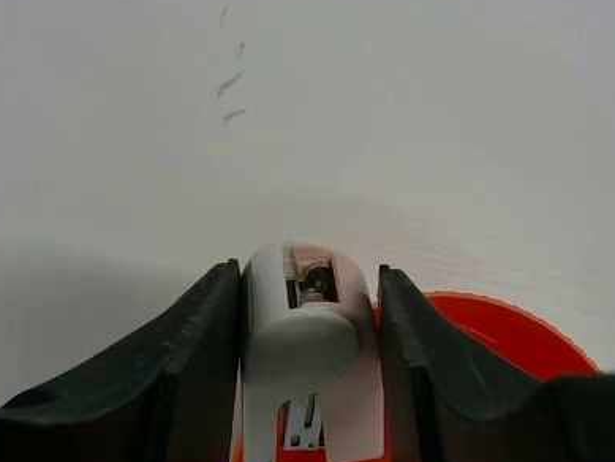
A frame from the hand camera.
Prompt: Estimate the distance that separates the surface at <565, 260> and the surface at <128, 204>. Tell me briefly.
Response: Between the surface at <565, 260> and the surface at <128, 204>, the distance is 22.7 cm.

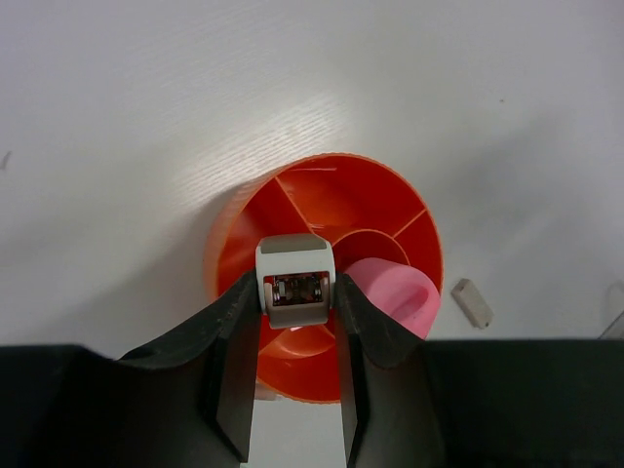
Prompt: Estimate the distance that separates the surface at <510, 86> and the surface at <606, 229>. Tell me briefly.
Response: Between the surface at <510, 86> and the surface at <606, 229>, the distance is 23.2 cm.

